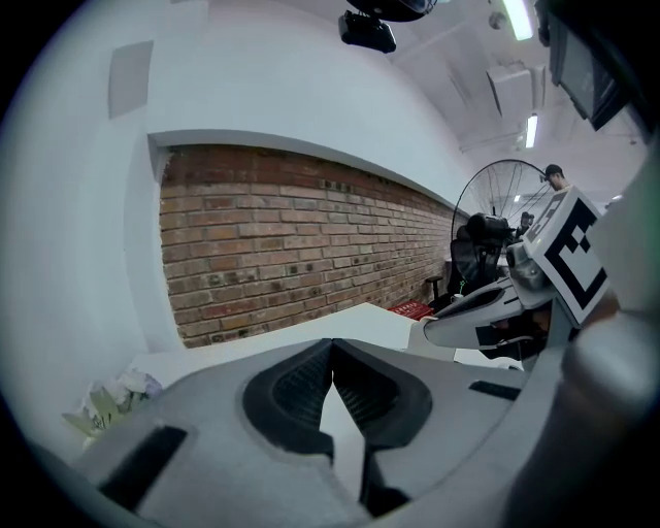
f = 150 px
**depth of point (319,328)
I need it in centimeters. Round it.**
46 centimeters from the camera.

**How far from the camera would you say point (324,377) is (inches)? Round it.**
It's roughly 4 inches from the lens.

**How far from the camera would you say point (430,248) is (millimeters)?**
About 1437 millimeters from the camera.

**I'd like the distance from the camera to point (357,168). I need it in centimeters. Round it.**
About 86 centimeters.

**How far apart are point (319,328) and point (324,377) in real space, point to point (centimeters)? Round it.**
About 39 centimeters apart.

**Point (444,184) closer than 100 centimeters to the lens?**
No.

